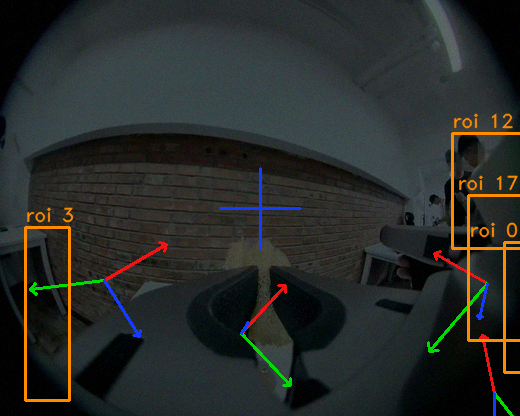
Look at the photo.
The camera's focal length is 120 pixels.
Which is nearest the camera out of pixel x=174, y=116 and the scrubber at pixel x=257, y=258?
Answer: the scrubber at pixel x=257, y=258
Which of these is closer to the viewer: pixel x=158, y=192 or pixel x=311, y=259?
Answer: pixel x=158, y=192
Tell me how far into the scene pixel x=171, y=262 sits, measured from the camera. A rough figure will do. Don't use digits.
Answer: fifty centimetres
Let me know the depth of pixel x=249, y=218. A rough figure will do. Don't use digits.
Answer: sixty-three centimetres
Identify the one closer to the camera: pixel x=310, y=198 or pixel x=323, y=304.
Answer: pixel x=323, y=304
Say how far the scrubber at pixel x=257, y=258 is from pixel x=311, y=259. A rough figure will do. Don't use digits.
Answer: seventy-eight centimetres
